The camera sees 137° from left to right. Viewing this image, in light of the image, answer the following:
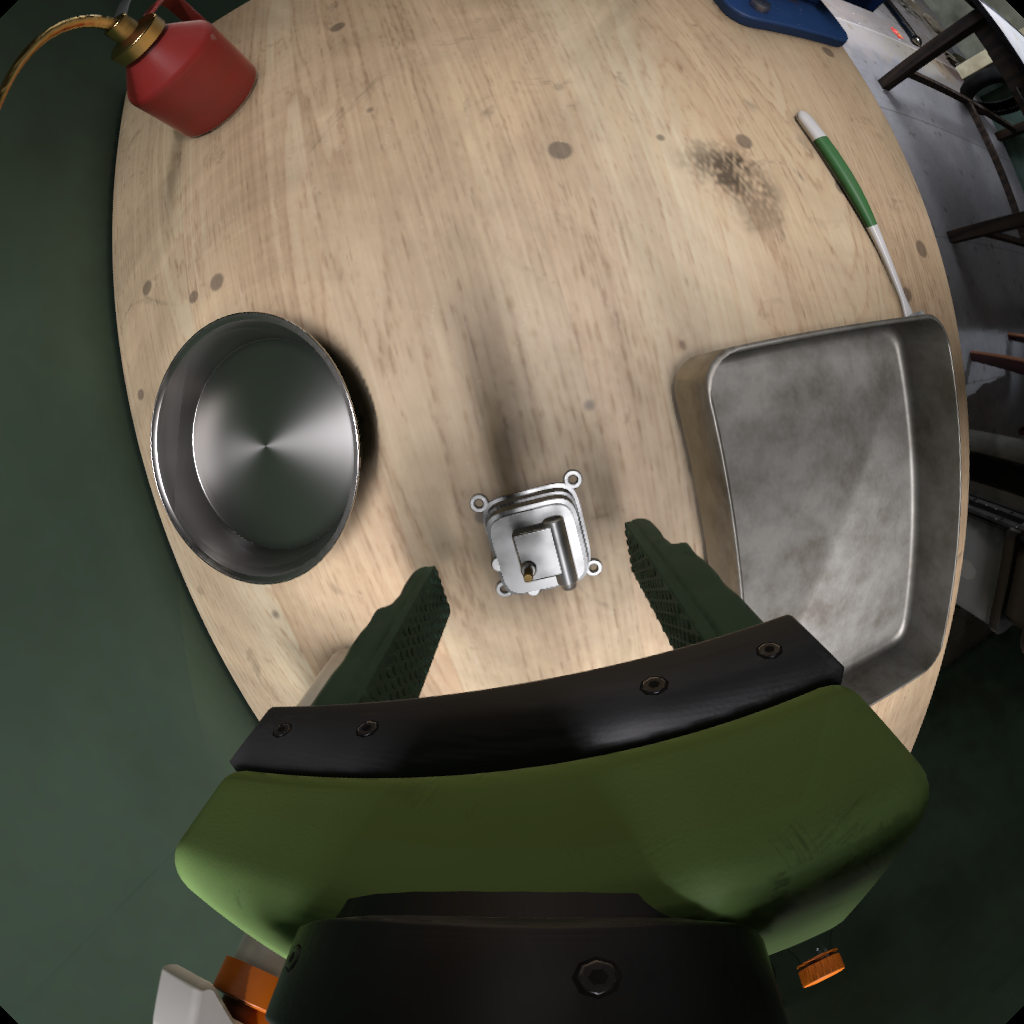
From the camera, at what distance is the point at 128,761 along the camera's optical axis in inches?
6.41

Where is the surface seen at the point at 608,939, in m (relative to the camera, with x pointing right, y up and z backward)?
(0.008, -0.036, -0.022)

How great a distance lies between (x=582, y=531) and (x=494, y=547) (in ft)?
0.16

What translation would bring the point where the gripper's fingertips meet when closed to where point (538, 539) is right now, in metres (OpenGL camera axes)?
(0.003, 0.012, -0.021)

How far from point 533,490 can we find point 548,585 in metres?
0.05

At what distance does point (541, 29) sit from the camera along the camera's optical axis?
0.15 meters

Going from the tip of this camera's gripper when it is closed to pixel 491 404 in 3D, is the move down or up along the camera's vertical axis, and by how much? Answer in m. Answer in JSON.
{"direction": "up", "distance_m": 0.082}

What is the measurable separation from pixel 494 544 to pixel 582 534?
48 mm

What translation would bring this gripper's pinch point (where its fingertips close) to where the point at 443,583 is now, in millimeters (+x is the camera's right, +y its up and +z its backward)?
(-51, -18, -68)

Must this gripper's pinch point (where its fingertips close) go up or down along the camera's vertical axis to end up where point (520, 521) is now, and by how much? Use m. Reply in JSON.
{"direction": "up", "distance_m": 0.020}

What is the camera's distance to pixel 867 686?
0.747 ft

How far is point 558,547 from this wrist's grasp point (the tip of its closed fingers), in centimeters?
2.6

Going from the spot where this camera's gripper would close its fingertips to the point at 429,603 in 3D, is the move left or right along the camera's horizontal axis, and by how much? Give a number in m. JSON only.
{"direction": "left", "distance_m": 0.042}

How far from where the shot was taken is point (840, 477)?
21.9 cm

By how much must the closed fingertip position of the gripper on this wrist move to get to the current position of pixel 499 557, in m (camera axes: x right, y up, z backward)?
(-0.016, 0.002, -0.035)

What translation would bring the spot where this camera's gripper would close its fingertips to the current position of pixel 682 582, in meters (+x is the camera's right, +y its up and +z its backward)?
(0.038, 0.005, 0.072)

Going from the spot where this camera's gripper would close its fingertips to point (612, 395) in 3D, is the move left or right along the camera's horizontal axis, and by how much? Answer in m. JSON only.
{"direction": "right", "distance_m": 0.044}

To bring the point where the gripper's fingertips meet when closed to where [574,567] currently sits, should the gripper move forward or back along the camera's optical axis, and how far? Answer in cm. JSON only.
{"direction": "forward", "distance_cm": 2.7}

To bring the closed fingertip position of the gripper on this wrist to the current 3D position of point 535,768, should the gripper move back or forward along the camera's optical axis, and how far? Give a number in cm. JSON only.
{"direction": "back", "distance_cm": 13.2}

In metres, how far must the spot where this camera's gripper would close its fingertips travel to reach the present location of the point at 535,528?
0.03
